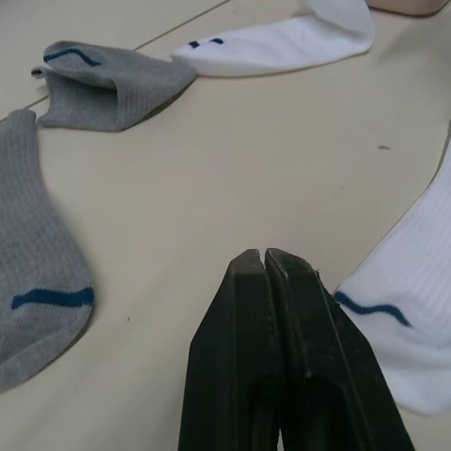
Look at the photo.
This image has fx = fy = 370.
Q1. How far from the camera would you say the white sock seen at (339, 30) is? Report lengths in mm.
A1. 319 millimetres.

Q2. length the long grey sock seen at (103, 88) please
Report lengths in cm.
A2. 9.5 centimetres.

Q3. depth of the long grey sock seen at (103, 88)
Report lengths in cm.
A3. 26.8 centimetres.

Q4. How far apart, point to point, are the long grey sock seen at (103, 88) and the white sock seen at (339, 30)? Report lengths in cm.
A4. 20.6 centimetres.

